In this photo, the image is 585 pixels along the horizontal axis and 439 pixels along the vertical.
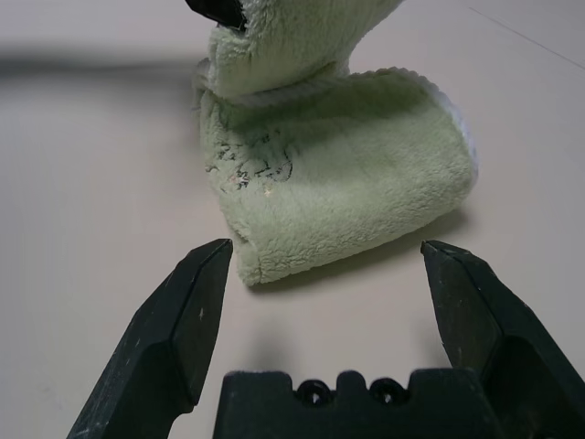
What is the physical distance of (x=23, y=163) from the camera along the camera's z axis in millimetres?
195

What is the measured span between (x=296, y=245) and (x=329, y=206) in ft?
0.071

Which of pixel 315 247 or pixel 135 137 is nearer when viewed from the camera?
pixel 315 247

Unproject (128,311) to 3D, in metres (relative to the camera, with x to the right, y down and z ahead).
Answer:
(-0.065, 0.037, 0.147)

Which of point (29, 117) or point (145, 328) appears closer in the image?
point (145, 328)

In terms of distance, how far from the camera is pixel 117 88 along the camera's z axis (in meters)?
0.248

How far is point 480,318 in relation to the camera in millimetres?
81

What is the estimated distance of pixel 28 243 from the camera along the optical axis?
16.3cm

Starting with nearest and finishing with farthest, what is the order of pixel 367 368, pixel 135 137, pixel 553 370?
pixel 553 370 < pixel 367 368 < pixel 135 137

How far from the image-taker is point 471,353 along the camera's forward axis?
84 millimetres

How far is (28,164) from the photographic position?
195 mm

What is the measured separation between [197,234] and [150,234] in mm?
22

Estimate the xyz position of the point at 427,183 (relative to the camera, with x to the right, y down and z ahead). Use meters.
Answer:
(0.061, -0.016, 0.157)

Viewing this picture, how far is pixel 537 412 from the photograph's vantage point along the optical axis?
0.223ft

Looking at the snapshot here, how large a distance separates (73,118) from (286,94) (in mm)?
140

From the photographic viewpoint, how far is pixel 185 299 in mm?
82

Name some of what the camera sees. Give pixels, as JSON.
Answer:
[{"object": "faint dark embroidered motif", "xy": [246, 165]}]

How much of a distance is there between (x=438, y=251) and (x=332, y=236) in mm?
54
